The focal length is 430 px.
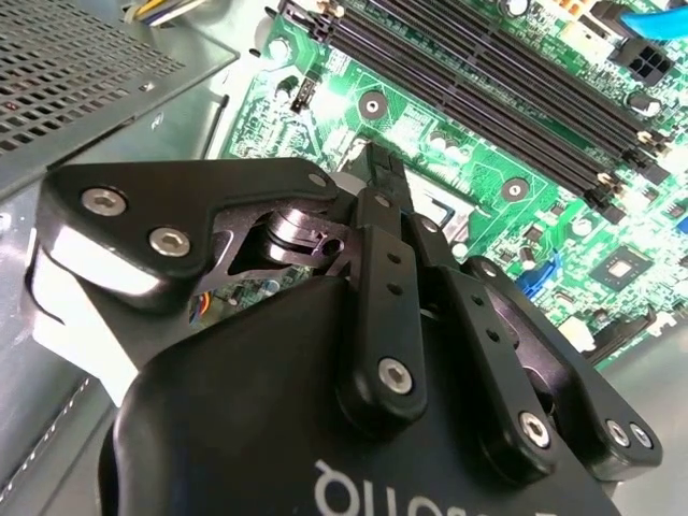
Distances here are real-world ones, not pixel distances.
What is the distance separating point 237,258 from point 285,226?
0.016 metres

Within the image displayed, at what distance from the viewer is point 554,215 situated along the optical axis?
0.200 meters

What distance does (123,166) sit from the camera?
0.085 meters

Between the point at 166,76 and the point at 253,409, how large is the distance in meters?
0.115

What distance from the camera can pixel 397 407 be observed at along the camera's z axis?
0.065 metres

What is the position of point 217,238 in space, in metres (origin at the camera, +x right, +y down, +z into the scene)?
(-0.030, -0.004, 0.103)

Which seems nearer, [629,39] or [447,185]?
[629,39]

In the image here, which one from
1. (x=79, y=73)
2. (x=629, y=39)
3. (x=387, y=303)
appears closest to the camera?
(x=387, y=303)

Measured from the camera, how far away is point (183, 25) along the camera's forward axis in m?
0.175

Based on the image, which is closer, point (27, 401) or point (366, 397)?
point (366, 397)

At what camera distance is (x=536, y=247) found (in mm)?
211

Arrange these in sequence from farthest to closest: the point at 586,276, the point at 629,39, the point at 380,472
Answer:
the point at 586,276
the point at 629,39
the point at 380,472

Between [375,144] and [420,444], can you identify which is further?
[375,144]

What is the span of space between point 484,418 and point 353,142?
0.137 m

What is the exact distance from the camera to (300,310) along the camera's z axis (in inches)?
3.28

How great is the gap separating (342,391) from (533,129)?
15.0 cm

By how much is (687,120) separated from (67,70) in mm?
219

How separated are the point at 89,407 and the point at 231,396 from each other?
17.1cm

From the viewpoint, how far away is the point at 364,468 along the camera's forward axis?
6.2 cm

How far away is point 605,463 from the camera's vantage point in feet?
0.285

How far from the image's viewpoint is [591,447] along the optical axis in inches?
3.49

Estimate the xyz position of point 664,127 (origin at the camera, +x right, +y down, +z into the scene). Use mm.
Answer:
(132, -53, 172)

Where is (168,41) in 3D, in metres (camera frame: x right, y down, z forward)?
(-0.064, -0.080, 0.156)
